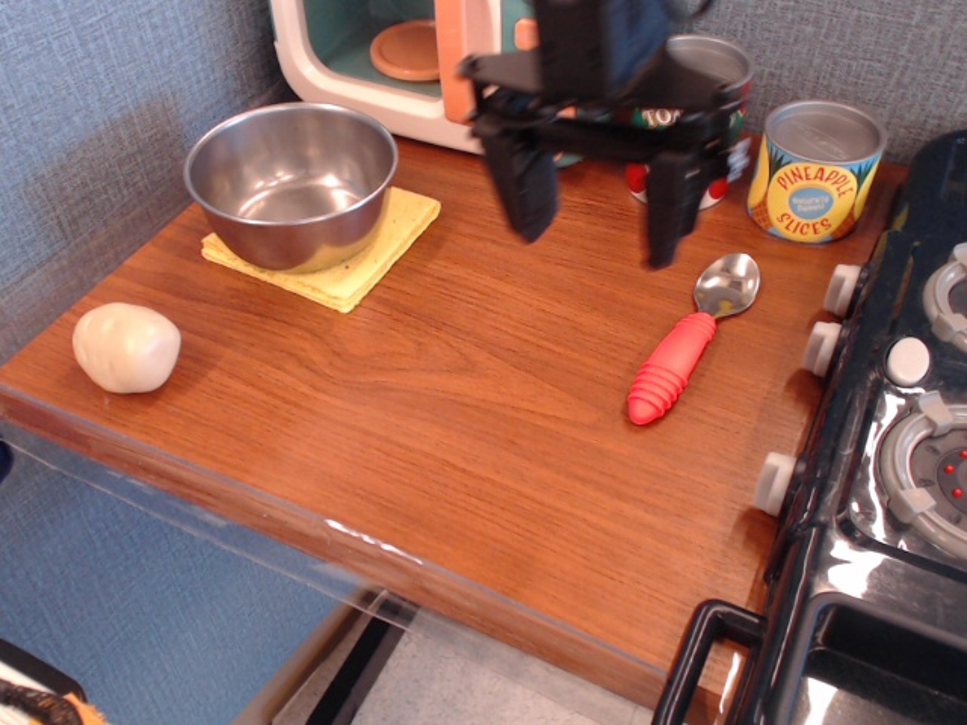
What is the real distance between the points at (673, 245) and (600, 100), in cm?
5.7
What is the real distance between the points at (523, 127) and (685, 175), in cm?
6.5
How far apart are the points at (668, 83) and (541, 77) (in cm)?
4.1
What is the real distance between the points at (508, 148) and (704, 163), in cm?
7.0
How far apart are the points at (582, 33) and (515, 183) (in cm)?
6.8
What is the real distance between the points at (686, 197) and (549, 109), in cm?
6.8
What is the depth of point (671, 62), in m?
0.307
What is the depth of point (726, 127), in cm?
29.1
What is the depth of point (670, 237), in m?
0.318
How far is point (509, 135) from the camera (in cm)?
32.5
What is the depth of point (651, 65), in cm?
30.7
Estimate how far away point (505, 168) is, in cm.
33.6
